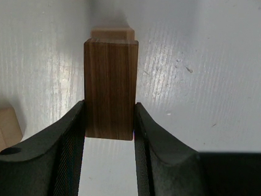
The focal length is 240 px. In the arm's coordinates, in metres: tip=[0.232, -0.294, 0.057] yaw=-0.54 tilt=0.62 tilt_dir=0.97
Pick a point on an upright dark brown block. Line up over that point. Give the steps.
Upright dark brown block: pixel (111, 88)
Where the gripper would land: (109, 106)
Gap right in the image ≈ 0.001 m
Gap up in the image ≈ 0.016 m
Image right, in the arm's axes = (cos(yaw), sin(yaw)) = (cos(-0.54), sin(-0.54)) = (0.858, -0.514)
Image up, in the arm's axes = (-sin(yaw), cos(yaw)) = (0.514, 0.858)
Move = gap right × image right + gap up × image up = 0.001 × (0.858, -0.514) + 0.016 × (0.514, 0.858) = (0.009, 0.013) m
Goal = tip + move = (0.232, -0.294) + (0.009, 0.013) = (0.241, -0.281) m
Length of the move = √(0.009² + 0.013²) = 0.016 m
Lined up already (within 0.02 m)? 0.016 < 0.02, so yes
